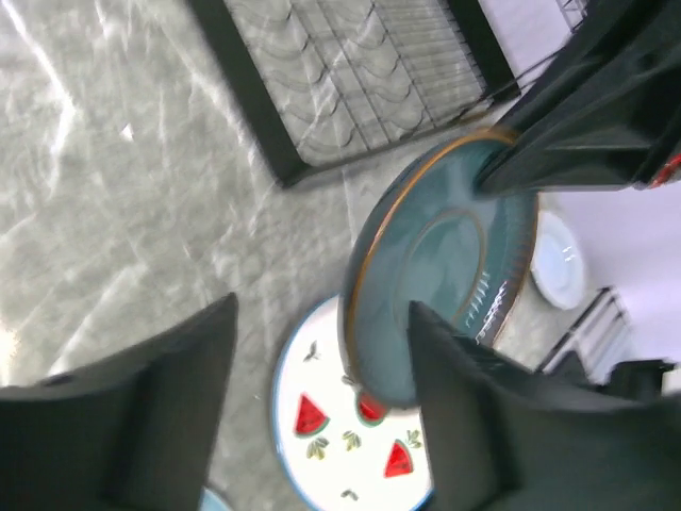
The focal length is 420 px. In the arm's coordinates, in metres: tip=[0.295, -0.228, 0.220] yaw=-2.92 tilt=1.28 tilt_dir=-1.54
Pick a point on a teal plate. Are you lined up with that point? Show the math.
Teal plate: at (438, 245)
Spot straight below the gripper: (181, 357)
Offset right in the image ≈ 0.072 m
Offset up in the image ≈ 0.043 m
Image right, in the arm's axes = (cos(yaw), sin(yaw)) = (cos(-2.92), sin(-2.92)) = (-0.976, -0.220)
Image up, in the arm's axes = (-sin(yaw), cos(yaw)) = (0.220, -0.976)
Move = offset right × image right + offset up × image up = 0.072 × (-0.976, -0.220) + 0.043 × (0.220, -0.976) = (-0.061, -0.058) m
Target = tip + move = (0.295, -0.228) + (-0.061, -0.058) = (0.234, -0.286) m
Length of the move = √((-0.061)² + (-0.058)²) = 0.084 m
Lined up (within 0.02 m)? 0.084 ≥ 0.02, so no
